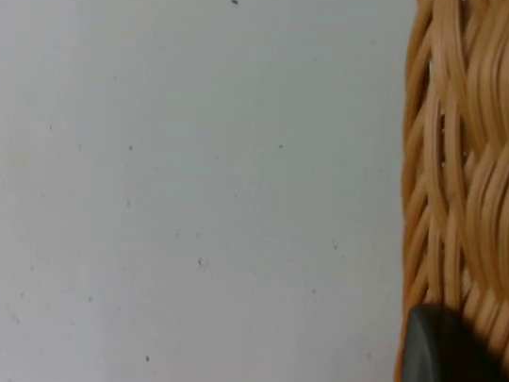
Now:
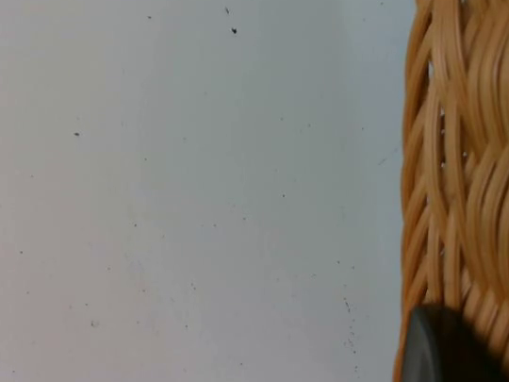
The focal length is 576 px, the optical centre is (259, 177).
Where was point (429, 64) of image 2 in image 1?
moved
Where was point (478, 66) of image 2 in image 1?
moved
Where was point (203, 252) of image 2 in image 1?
[367, 200]
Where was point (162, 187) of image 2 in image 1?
[336, 99]
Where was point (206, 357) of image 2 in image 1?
[342, 337]
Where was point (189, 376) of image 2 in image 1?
[315, 357]
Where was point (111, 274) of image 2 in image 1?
[247, 200]
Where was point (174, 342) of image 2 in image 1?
[306, 309]
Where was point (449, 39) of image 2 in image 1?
moved
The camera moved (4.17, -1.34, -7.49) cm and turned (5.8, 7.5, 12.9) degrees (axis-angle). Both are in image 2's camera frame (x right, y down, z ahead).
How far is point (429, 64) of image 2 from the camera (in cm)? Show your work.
Match in image 1: it moved, so can't triangulate
Depth by eye: about 12.8 cm
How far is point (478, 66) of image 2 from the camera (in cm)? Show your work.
Match in image 1: it moved, so can't triangulate
Depth by eye: about 11.2 cm
